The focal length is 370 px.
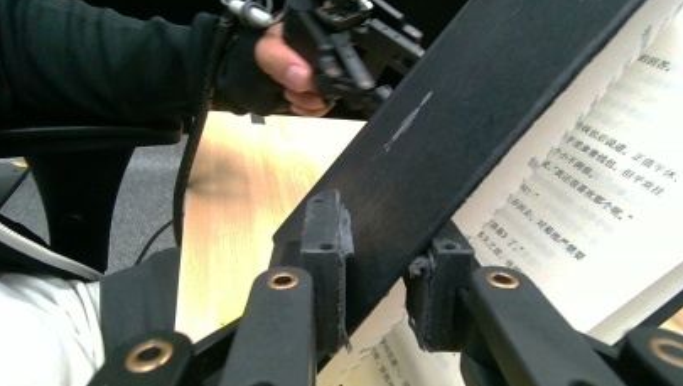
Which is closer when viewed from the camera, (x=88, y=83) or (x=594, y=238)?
(x=594, y=238)

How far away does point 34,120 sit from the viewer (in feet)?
1.20

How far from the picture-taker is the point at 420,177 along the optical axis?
9.5 cm

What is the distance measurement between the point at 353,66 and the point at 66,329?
26.6 centimetres

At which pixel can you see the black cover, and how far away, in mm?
(454,137), 93 mm

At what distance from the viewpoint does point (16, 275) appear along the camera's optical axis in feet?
0.94

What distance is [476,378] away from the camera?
2.66 inches

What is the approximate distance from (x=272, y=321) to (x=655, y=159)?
0.516 ft

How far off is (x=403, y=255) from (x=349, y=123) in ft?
1.75

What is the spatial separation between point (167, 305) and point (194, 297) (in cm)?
7.4

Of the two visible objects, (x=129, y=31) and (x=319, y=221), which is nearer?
(x=319, y=221)

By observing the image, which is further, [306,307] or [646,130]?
[646,130]

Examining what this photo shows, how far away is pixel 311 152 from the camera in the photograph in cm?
49.5

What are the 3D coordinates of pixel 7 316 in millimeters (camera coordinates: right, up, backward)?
(-200, -74, -216)

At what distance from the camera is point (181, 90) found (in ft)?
1.13

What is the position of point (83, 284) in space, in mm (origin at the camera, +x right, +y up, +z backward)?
(-236, -83, -329)

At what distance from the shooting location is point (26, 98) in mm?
351

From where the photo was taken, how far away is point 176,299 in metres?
0.33
